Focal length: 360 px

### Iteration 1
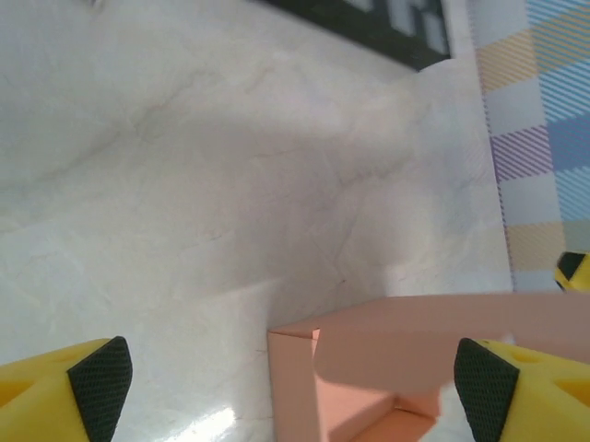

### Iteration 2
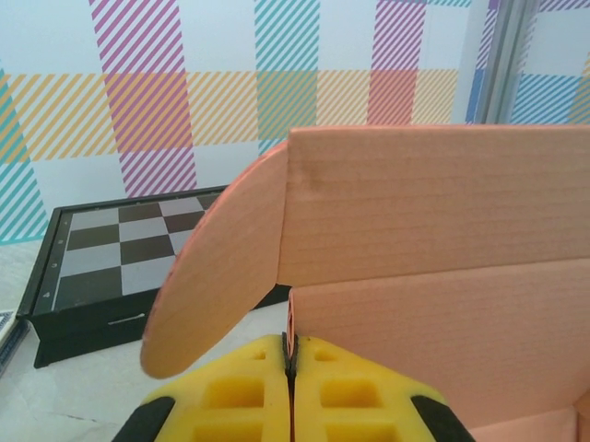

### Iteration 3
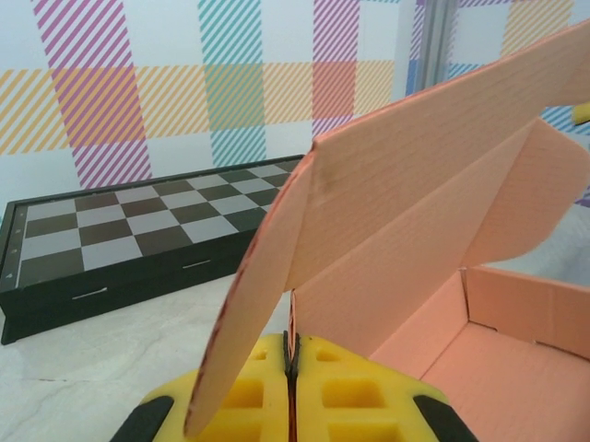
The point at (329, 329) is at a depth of 11 cm.
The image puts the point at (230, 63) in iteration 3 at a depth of 49 cm.
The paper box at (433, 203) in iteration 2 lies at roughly 8 cm from the camera.
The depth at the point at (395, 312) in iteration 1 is 24 cm.
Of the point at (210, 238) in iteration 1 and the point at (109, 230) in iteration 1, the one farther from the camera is the point at (210, 238) in iteration 1.
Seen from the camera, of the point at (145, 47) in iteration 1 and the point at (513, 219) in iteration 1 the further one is the point at (513, 219) in iteration 1.
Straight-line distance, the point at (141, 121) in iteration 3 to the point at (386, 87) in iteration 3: 43 cm.
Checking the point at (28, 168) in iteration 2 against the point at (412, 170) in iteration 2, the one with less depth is the point at (412, 170) in iteration 2.
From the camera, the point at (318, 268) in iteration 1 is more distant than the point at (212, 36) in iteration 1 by 5 cm.
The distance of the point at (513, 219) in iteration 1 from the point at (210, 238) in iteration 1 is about 68 cm.
